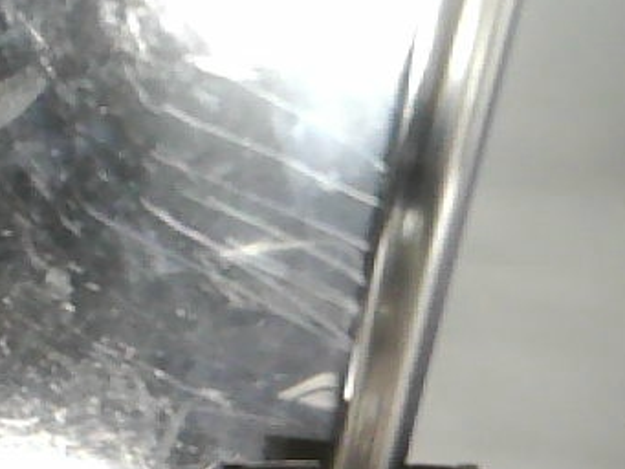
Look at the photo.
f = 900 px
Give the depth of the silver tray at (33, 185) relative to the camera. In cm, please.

17.3

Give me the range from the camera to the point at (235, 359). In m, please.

0.169

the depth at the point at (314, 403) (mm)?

168

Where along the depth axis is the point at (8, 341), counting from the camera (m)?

0.171

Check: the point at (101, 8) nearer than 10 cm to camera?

no

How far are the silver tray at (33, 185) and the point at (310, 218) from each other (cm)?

5.3

